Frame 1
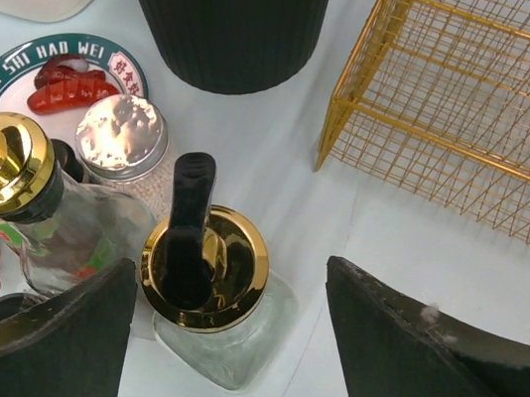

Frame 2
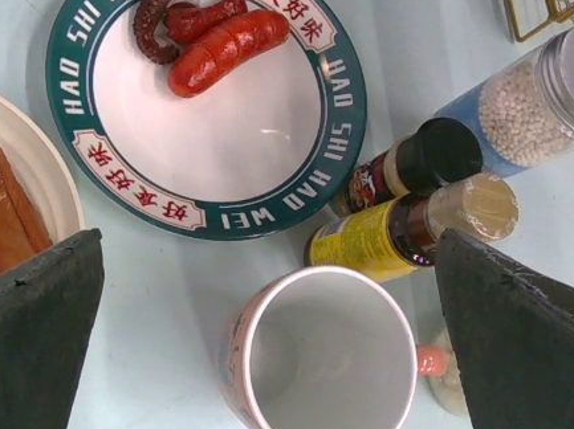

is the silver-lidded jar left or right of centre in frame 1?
left

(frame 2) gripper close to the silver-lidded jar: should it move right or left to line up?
right

